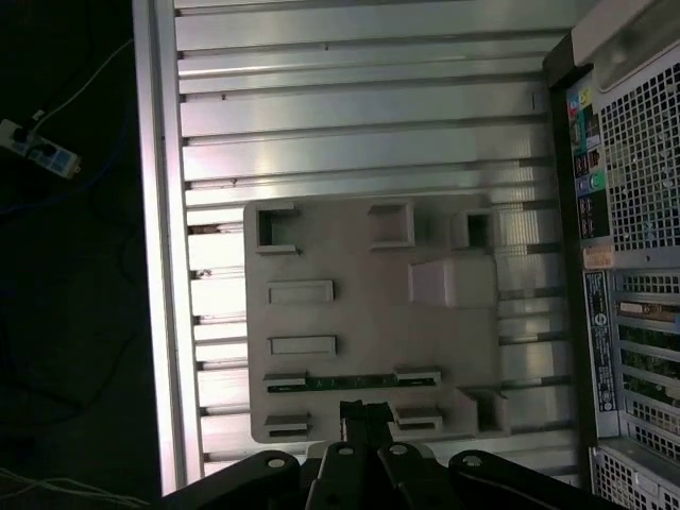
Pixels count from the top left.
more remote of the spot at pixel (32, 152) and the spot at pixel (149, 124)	The spot at pixel (32, 152).
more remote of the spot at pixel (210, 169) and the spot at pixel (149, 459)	The spot at pixel (149, 459).
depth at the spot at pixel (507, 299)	15 inches.
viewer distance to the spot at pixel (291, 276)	14 inches.
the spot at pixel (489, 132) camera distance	15 inches.
